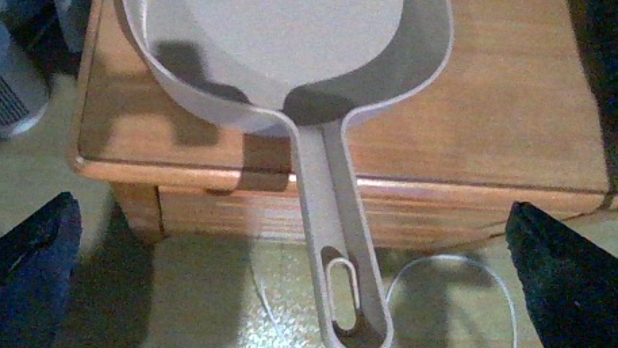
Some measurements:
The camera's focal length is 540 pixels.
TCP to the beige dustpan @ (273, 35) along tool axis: 29 cm
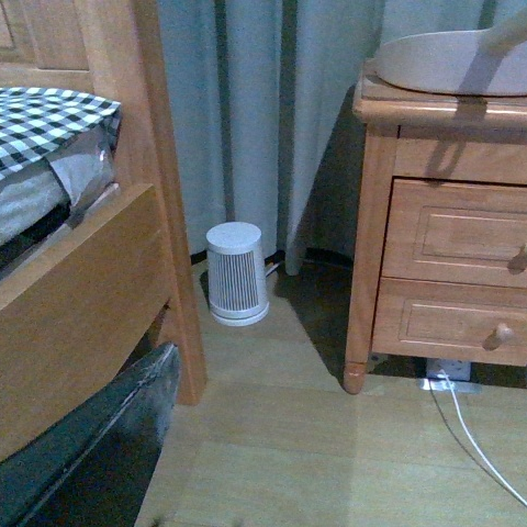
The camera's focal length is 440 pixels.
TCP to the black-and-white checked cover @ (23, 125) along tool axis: 30 cm
